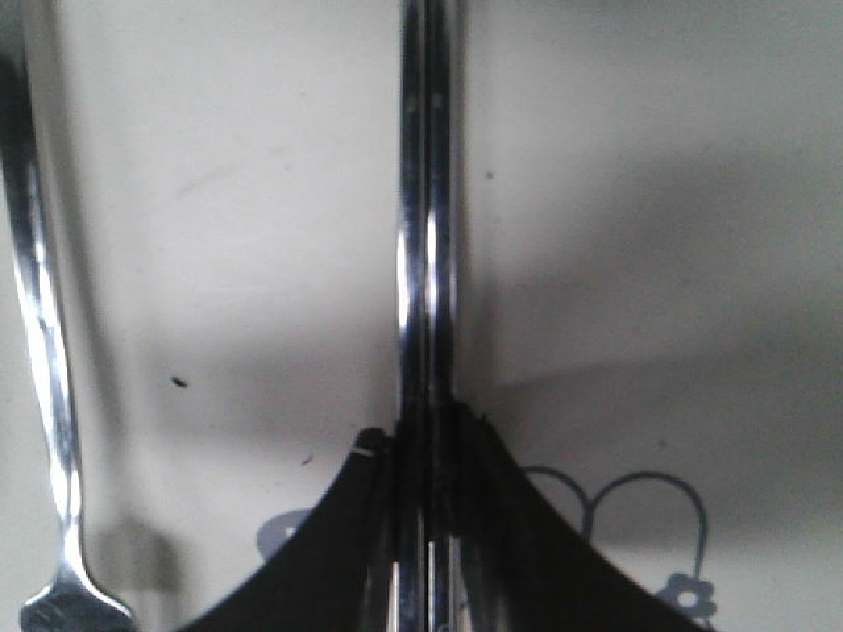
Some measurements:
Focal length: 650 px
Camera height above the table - 0.116 m.
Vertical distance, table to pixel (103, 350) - 0.000 m.
